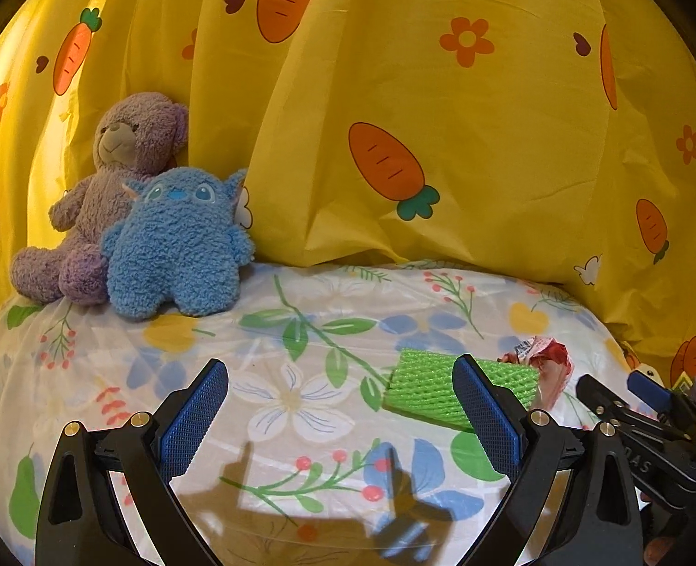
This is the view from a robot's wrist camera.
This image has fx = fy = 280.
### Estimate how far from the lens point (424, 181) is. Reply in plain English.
37.5 centimeters from the camera.

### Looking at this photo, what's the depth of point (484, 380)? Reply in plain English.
Point (484, 380) sits about 8.8 centimeters away.

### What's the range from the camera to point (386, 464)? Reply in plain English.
Depth: 17.2 centimeters.

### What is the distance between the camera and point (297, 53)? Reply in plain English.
The depth is 20.7 centimeters.

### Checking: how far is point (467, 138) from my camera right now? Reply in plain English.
Point (467, 138) sits about 31.1 centimeters away.

